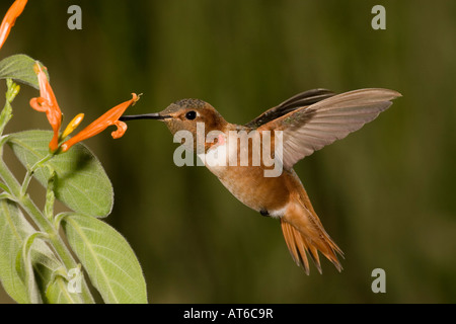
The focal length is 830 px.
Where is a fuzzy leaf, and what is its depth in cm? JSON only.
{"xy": [69, 172], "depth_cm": 24.9}
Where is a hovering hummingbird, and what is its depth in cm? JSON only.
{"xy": [295, 145], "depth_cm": 27.4}
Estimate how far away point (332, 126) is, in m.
0.264
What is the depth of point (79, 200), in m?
0.246
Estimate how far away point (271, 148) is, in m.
0.273
